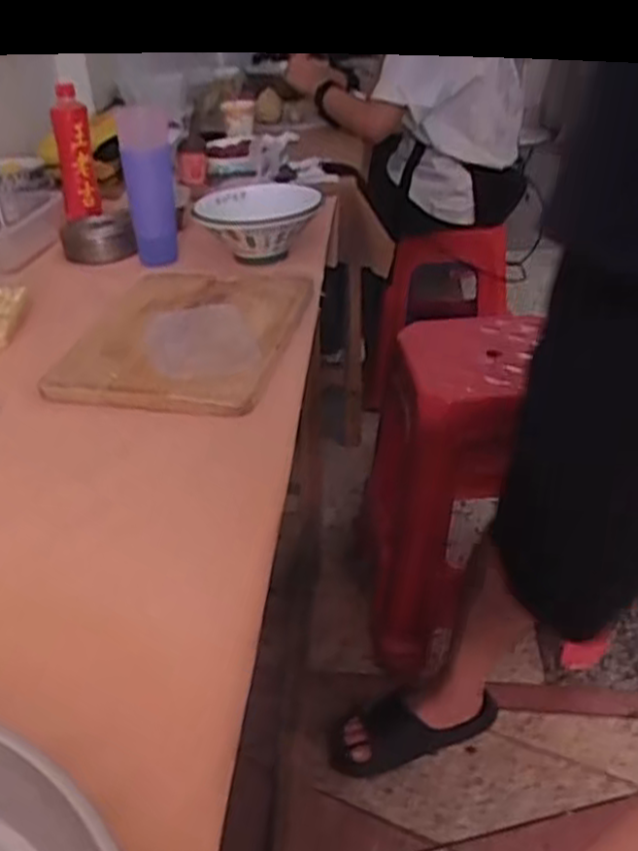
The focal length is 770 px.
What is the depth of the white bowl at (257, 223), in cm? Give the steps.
Edge pixels: (191, 213), (322, 202)
Physical span ≈ 18.4 cm
Apparent span = √((322 - 191)² + (213 - 202)²) = 131 px
Distance = focal length · physical span / apparent span = 770 · 18.4 / 131 = 108.2 cm
